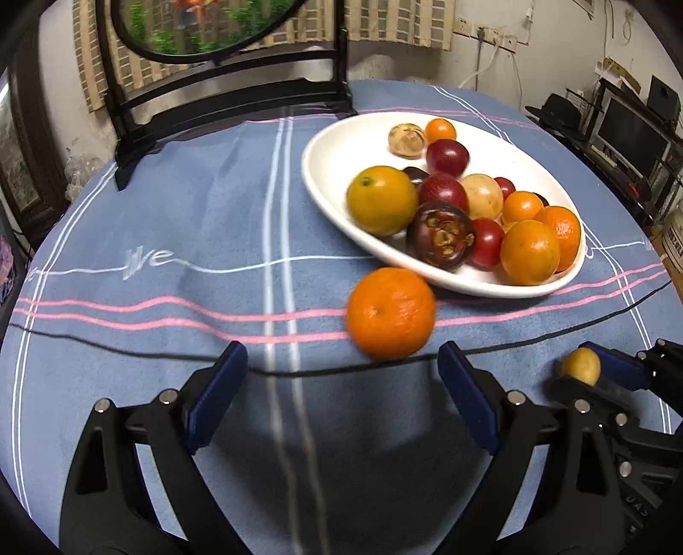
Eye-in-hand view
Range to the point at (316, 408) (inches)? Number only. 4.5
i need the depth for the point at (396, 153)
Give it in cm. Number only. 24.7
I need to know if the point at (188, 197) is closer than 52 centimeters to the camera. Yes.
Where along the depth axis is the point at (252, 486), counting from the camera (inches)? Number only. 3.4
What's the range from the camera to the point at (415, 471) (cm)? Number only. 9.4
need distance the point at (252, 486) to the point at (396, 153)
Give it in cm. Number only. 29.2
